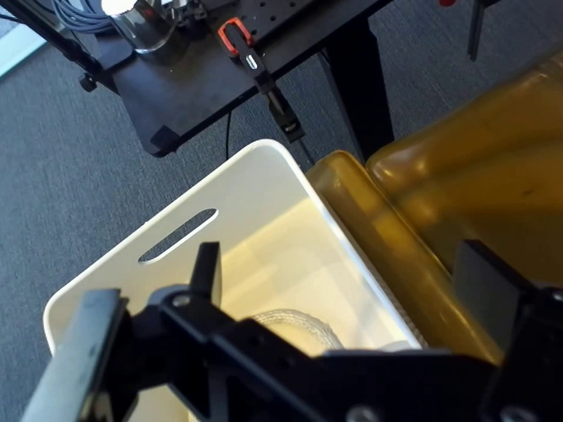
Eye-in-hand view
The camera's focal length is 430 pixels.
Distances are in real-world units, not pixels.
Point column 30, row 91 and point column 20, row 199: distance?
around 0.50 m
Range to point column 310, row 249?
around 0.50 m
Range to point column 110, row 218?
around 1.49 m
